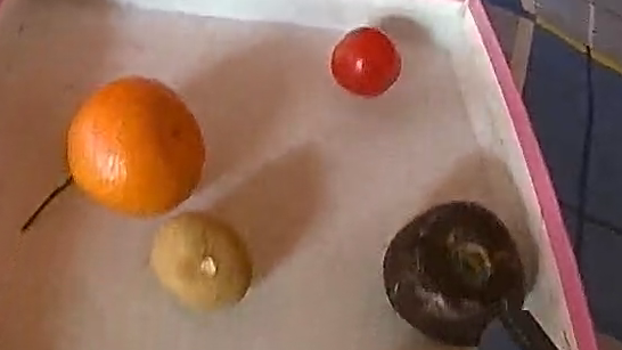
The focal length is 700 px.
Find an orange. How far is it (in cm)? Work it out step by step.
Pixel: (133, 135)
Opposite edges: (87, 99), (186, 198)
Span in the image = √((186 − 87)² + (198 − 99)²) = 140 px
Physical span ≈ 4.0 cm
Distance = focal length × physical span / span in the image = 700 × 4.0 / 140 = 20.0 cm
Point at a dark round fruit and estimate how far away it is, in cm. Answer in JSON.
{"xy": [457, 274], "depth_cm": 18.8}
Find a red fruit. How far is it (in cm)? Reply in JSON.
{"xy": [368, 63], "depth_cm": 25.1}
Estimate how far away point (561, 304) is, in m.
0.183
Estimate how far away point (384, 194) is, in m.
0.233
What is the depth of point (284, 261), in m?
0.210
